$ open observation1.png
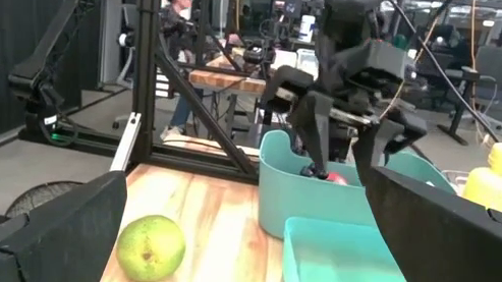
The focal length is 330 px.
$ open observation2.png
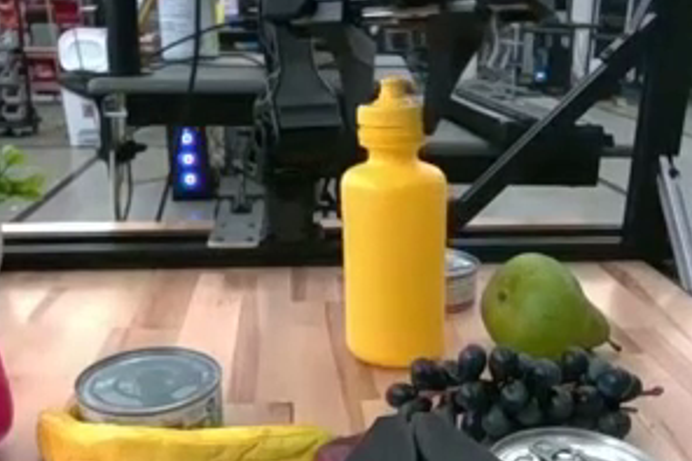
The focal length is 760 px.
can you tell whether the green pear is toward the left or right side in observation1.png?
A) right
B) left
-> B) left
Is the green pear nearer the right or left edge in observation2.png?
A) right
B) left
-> A) right
